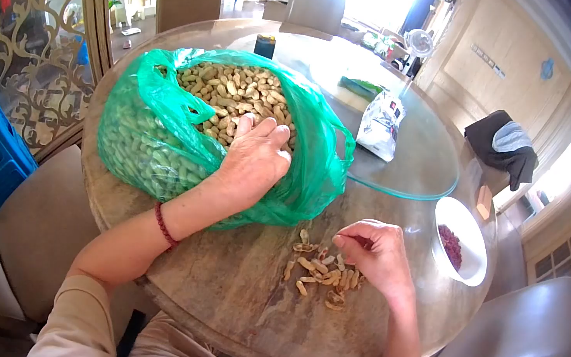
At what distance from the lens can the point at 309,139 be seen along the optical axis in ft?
1.13

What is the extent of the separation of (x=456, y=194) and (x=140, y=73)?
0.80m

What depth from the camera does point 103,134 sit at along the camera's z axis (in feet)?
0.91

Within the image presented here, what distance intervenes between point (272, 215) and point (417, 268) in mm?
315

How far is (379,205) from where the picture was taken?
459 mm

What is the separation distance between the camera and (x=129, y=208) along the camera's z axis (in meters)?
0.30

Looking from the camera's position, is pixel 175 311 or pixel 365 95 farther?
pixel 365 95

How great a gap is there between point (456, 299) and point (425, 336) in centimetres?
13.2

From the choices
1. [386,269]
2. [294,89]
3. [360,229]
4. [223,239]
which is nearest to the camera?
[386,269]

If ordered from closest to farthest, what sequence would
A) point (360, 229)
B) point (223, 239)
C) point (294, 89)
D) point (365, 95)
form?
point (360, 229)
point (223, 239)
point (294, 89)
point (365, 95)

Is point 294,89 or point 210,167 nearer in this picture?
point 210,167

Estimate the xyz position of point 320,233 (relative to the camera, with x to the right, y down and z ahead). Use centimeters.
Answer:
(5.7, 8.8, 37.3)

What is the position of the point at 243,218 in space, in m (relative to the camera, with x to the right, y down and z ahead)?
(-0.053, 0.051, 0.298)

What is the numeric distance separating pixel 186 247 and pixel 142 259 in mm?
77

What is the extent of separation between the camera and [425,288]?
36.3cm

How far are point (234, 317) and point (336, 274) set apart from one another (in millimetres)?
157

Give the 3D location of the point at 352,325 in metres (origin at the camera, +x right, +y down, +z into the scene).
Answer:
(0.105, 0.211, 0.292)

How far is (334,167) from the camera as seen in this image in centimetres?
37.1

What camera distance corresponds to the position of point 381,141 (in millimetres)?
458

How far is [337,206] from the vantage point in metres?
0.42

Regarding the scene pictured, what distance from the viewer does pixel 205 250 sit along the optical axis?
0.30 m

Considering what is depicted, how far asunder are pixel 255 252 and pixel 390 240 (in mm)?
183

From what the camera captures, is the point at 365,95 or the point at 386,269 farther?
the point at 365,95
